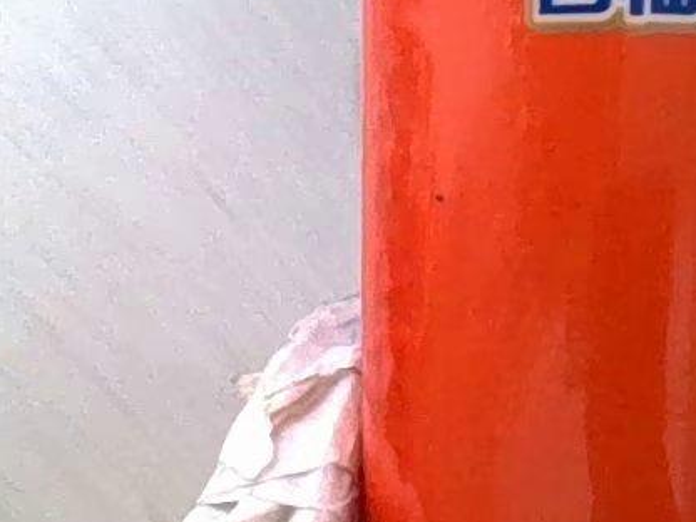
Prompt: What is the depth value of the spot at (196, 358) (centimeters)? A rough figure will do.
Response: 32

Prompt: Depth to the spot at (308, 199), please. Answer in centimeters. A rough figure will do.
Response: 34

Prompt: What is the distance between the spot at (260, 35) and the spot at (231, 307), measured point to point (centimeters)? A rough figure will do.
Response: 9

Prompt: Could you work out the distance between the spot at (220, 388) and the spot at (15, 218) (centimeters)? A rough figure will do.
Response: 8

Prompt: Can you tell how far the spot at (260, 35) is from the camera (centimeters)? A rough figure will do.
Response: 36

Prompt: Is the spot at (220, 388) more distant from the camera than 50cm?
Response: no

